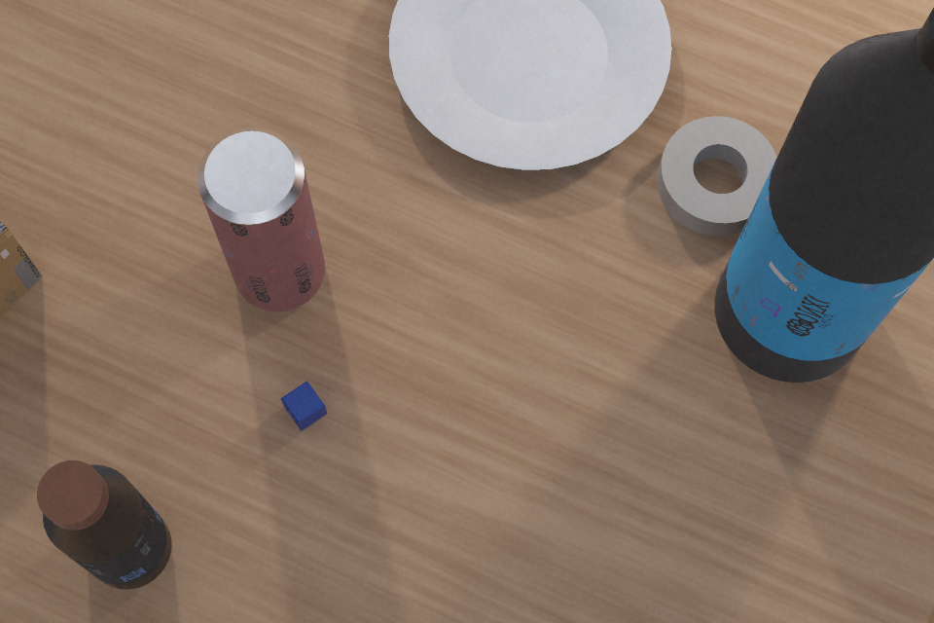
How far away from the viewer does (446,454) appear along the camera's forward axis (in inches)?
32.06

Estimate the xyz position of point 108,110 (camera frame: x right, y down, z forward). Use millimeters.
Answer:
(-217, -121, 885)

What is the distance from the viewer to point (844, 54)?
0.627m

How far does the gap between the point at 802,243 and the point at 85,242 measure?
41.8 centimetres

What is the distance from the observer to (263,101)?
34.97 inches

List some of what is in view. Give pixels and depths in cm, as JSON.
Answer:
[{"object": "can", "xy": [263, 217], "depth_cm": 71.9}, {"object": "bottle", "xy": [103, 524], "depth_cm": 68.8}]

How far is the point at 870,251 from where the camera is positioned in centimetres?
65.0

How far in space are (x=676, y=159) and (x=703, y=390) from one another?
137mm

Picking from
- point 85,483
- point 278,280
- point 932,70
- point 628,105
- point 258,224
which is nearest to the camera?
point 932,70

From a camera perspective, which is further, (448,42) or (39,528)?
(448,42)

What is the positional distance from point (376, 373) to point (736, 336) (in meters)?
0.203

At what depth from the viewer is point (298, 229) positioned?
751 millimetres

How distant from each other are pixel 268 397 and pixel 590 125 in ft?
0.817

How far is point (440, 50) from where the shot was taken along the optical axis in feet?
2.932

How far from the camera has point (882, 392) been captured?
829 millimetres

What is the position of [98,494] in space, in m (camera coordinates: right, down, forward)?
(-0.169, 0.084, 0.671)

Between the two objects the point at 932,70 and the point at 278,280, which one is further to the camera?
the point at 278,280

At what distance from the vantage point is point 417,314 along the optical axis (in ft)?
2.763
